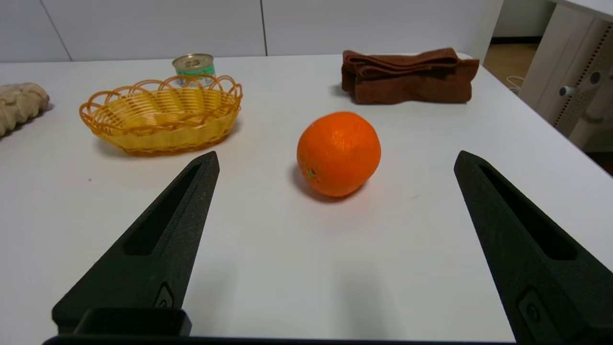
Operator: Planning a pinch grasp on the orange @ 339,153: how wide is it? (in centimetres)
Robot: 7.7 cm
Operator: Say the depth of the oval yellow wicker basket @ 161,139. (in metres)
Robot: 0.341 m
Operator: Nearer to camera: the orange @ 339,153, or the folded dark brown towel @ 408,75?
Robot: the orange
